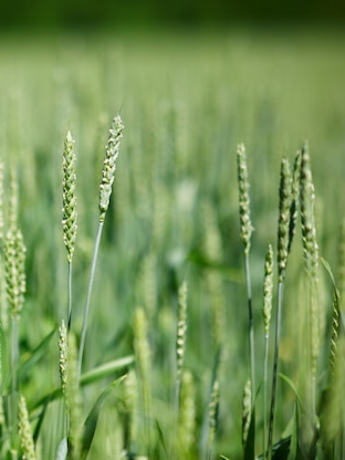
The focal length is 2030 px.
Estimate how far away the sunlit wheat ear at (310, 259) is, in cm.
149.6
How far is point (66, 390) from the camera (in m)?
1.414
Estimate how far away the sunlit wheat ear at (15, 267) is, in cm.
154.1
